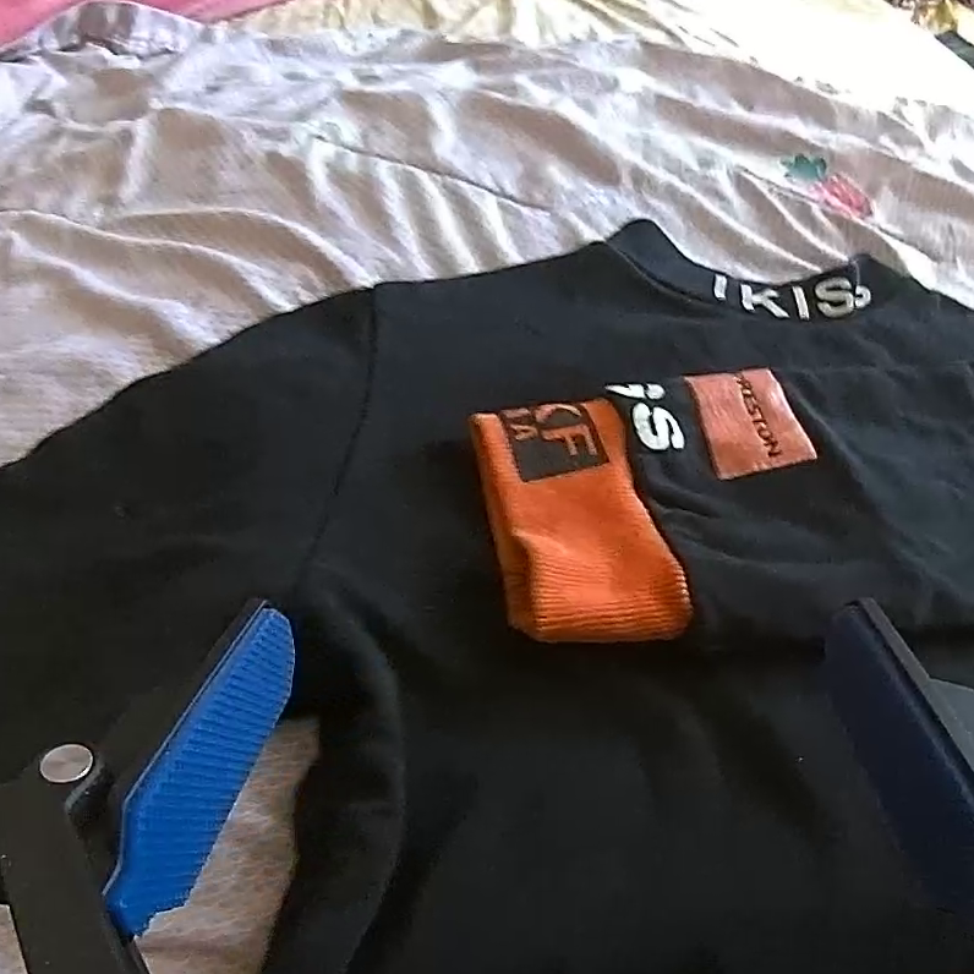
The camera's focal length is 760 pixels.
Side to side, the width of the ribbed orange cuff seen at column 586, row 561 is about 5cm.
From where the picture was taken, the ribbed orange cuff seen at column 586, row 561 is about 22cm away.
